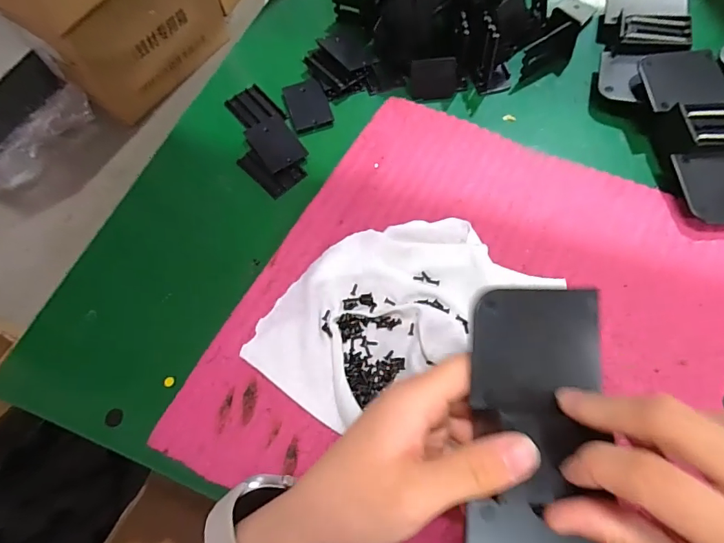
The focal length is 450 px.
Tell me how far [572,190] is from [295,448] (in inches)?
10.99

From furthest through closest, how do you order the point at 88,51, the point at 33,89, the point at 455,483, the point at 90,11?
the point at 33,89 → the point at 88,51 → the point at 90,11 → the point at 455,483

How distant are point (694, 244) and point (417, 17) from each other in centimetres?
29.5

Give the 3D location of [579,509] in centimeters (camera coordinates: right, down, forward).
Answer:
(9.5, 10.4, 19.0)

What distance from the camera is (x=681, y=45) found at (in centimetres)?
36.8

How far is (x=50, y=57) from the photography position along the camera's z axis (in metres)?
1.344

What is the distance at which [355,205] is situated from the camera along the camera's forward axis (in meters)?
0.351

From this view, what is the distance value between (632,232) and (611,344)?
0.299 ft

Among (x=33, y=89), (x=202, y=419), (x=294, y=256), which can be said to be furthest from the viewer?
(x=33, y=89)

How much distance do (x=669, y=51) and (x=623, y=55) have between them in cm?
3.7

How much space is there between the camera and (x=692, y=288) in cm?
30.2

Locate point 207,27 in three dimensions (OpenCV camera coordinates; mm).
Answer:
(-494, -788, 1464)

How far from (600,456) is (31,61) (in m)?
1.738

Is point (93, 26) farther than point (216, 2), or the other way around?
point (216, 2)

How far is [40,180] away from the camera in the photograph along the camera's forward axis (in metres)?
1.377

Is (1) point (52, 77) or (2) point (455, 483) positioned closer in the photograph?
(2) point (455, 483)

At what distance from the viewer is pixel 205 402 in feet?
0.985

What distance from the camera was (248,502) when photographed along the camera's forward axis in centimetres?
23.2

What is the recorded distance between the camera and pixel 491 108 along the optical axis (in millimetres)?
394

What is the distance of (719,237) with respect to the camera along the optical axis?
1.041ft

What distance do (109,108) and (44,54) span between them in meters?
0.223

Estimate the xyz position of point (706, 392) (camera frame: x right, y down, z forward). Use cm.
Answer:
(22.2, 7.8, 27.6)

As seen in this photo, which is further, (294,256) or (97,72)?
(97,72)
